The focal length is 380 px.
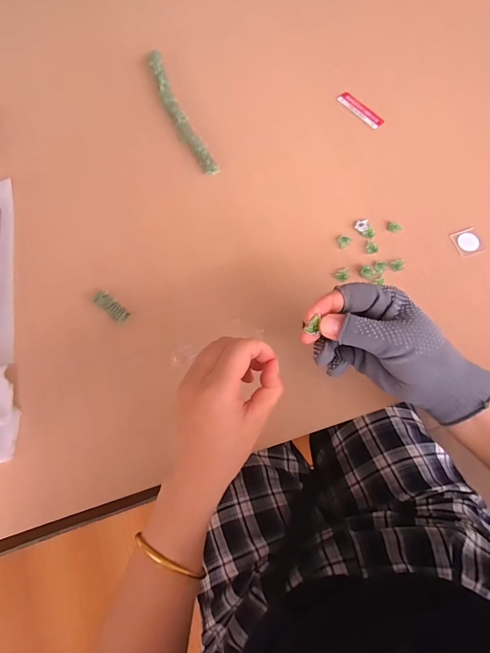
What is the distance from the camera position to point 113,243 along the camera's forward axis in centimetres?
45.4

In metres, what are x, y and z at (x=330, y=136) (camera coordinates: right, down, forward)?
(0.109, -0.242, 0.481)

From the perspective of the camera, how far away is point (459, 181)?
463 millimetres

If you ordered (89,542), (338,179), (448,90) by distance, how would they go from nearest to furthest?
1. (338,179)
2. (448,90)
3. (89,542)

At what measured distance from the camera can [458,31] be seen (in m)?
0.52

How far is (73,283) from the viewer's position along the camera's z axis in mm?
430

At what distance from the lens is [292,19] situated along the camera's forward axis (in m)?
0.55

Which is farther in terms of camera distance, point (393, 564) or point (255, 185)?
point (255, 185)

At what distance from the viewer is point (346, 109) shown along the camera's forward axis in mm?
493

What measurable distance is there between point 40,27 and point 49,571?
116.2cm

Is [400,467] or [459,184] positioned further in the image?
[400,467]

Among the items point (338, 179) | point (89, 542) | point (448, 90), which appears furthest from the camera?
point (89, 542)

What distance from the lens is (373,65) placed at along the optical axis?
0.52 m

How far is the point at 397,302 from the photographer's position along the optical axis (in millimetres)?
302

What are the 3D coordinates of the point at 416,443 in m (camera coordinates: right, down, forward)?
(0.243, 0.165, 0.533)

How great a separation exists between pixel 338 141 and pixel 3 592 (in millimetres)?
1247

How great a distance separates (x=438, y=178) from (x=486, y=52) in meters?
0.22

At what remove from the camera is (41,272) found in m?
0.43

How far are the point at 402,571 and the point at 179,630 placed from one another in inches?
9.09

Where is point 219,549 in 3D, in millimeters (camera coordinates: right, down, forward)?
(-33, 293, 496)

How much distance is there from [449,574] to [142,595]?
1.002ft

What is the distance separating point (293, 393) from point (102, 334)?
0.29 metres

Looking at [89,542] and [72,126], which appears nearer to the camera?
[72,126]
